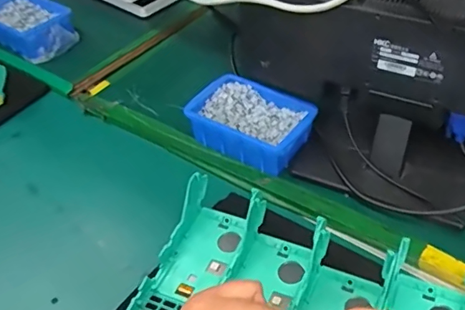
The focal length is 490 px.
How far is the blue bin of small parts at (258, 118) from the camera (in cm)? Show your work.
Opposite edges: (192, 98), (302, 146)
Real size ~ 15.5 cm
Apparent size = sqrt((302 - 192)**2 + (146 - 98)**2) = 120 px
Distance = focal length * real size / apparent size = 490 * 15.5 / 120 = 63.3 cm
